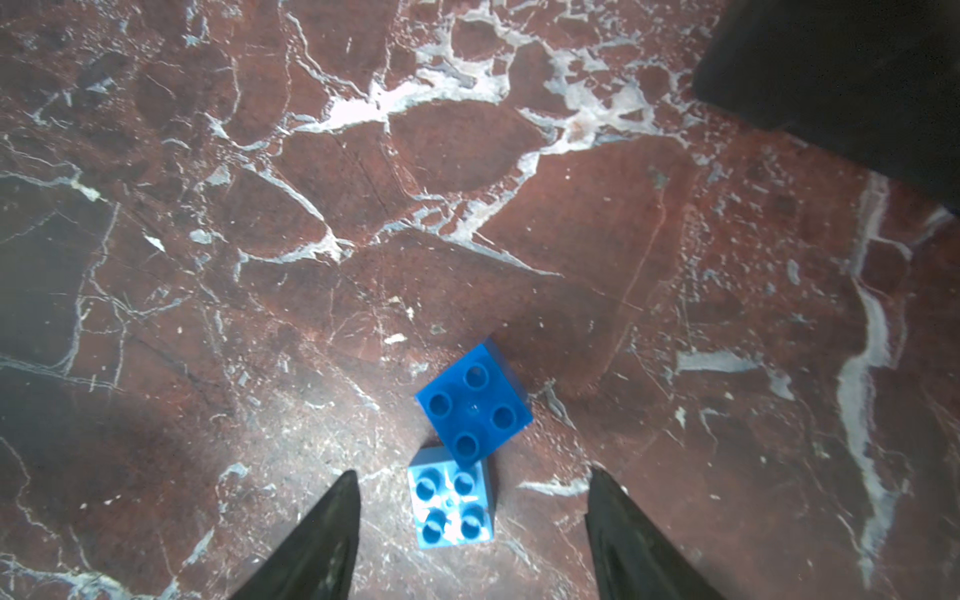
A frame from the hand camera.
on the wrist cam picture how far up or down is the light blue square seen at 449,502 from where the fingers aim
That's 0.05 m down, gripper frame.
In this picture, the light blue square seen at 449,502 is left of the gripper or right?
The light blue square seen at 449,502? left.
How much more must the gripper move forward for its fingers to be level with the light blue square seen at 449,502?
That'd be 0.03 m.
